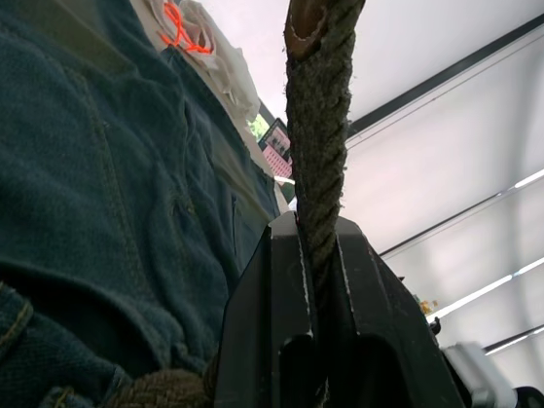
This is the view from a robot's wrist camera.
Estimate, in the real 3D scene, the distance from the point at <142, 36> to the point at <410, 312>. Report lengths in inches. About 16.3 in.
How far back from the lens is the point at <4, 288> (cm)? Maybe 10.8 cm.
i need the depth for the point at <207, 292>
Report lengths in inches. Maybe 9.5 in.
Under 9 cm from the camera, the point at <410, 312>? yes
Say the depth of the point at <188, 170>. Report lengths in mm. Roughly 324 mm from the viewpoint.
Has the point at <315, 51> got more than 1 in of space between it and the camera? yes
